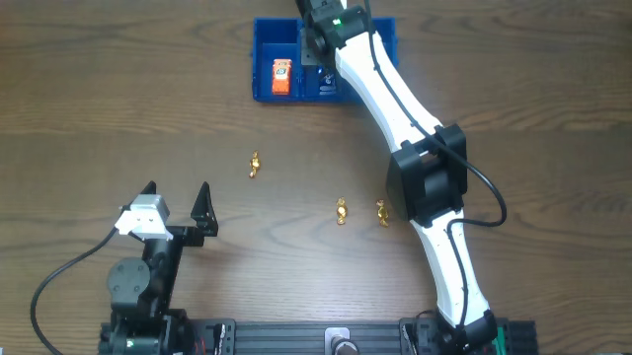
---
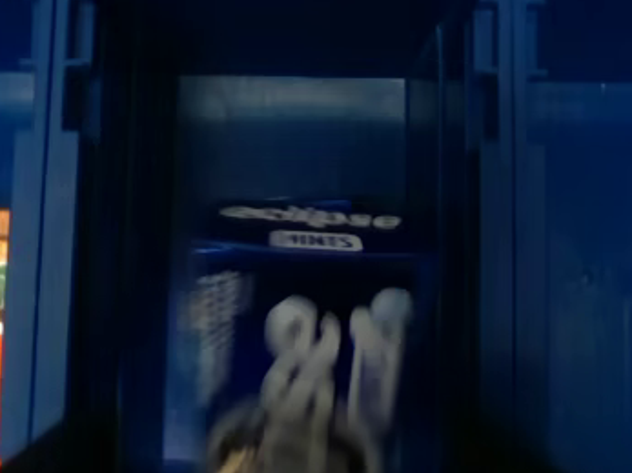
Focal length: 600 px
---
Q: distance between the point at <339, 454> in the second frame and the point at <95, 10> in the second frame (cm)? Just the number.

12.8

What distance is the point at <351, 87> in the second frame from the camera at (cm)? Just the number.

20.6

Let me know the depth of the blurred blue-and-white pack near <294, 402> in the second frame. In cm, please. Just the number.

16.1

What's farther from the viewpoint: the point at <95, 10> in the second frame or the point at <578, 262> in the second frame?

point at <578, 262> in the second frame

